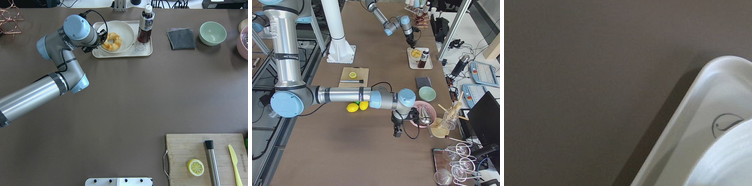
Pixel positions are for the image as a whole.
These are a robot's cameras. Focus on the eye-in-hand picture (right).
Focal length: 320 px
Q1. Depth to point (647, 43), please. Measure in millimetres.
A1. 227 millimetres.

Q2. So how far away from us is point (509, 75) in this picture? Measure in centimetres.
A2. 19.2 centimetres.

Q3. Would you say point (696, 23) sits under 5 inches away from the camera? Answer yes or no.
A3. No.

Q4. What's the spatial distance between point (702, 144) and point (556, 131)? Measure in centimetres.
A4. 9.7 centimetres.

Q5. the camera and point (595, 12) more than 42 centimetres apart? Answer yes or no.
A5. No.

